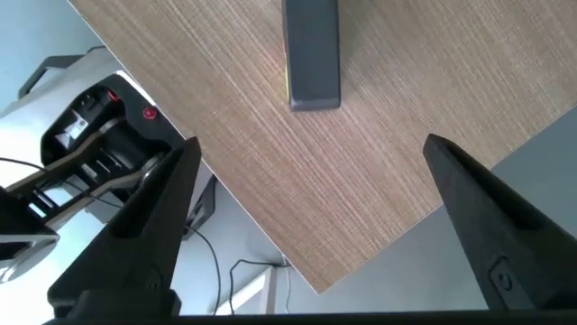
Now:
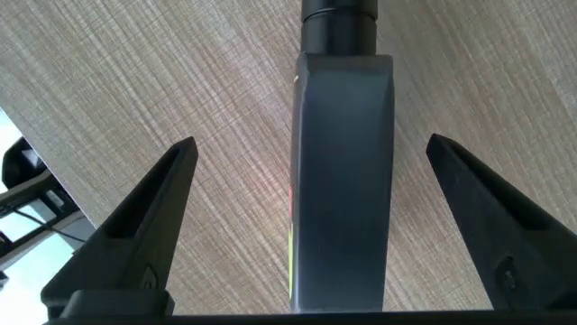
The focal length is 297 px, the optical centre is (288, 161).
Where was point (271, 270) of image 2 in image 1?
[279, 126]
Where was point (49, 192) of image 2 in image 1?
[83, 166]
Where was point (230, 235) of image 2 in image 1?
[249, 103]
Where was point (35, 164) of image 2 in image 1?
[67, 145]
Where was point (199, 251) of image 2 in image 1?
[229, 117]
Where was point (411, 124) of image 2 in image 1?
[363, 15]
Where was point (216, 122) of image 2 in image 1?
[235, 26]
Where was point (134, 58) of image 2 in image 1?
out of view
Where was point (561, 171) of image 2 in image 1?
[467, 39]
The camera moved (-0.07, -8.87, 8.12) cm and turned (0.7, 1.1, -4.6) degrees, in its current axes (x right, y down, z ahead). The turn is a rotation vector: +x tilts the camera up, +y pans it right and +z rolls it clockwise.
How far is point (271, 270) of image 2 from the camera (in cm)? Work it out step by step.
In image 1: (279, 126)
Lens distortion: small
With the camera's turn undone = (279, 126) rotated by (-0.7, -1.1, 4.6) degrees = (276, 129)
Parallax in y = 129 - 270 = -141 px
Pixels from centre = 129 - 161 = -32 px
Depth = (focal length · move down - pixels from centre · move ahead) / parallax = (297 · (-8.87) - (-32) · 8.12) / (-141) = (-2634.39 - (-259.84)) / (-141) = -2374.55 / (-141) = 16.8 cm
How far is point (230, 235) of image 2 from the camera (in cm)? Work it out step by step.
In image 1: (249, 103)
Lens distortion: small
With the camera's turn undone = (249, 103) rotated by (-0.7, -1.1, 4.6) degrees = (248, 103)
Parallax in y = 103 - 235 = -132 px
Pixels from centre = 103 - 161 = -58 px
Depth = (focal length · move down - pixels from centre · move ahead) / parallax = (297 · (-8.87) - (-58) · 8.12) / (-132) = (-2634.39 - (-470.96)) / (-132) = -2163.43 / (-132) = 16.4 cm
